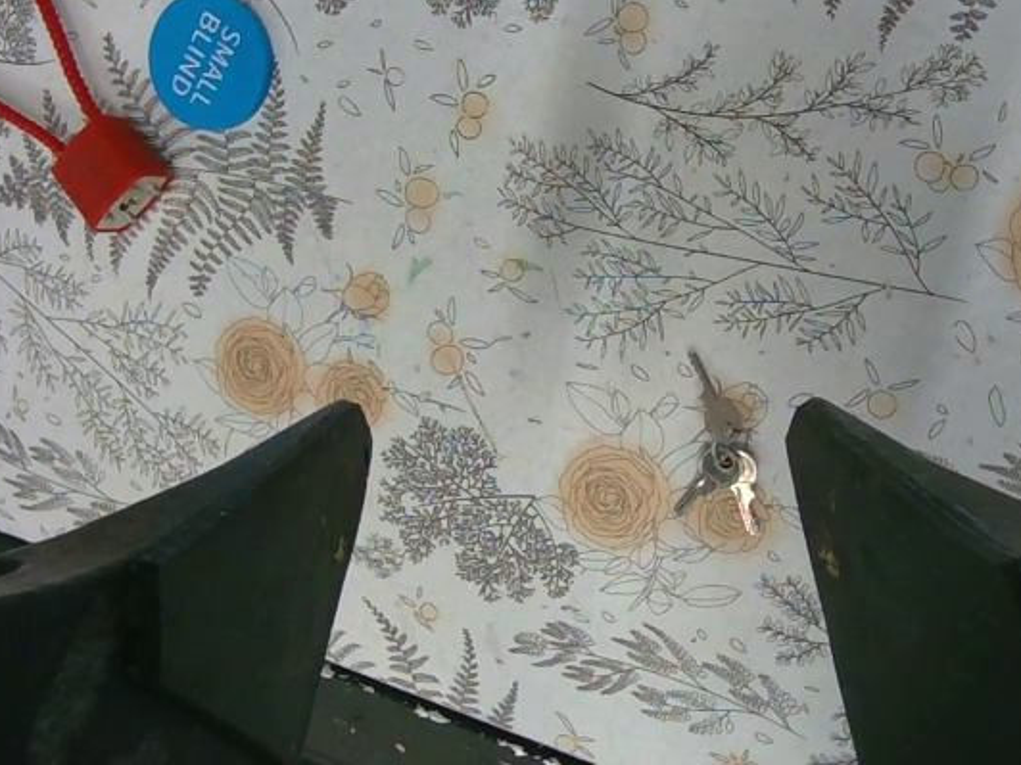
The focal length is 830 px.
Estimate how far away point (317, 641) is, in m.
0.121
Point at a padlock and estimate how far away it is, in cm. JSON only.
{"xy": [114, 175], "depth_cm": 30.4}
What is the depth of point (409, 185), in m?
0.298
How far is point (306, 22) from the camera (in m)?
0.297
